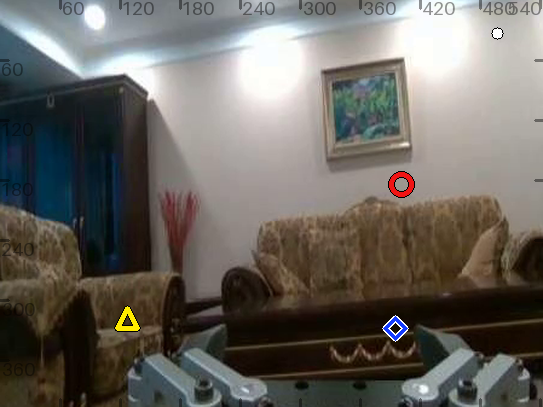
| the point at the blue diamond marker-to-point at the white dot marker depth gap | 192 centimetres. |
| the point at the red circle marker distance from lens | 345 centimetres. |
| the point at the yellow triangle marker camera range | 228 centimetres. |
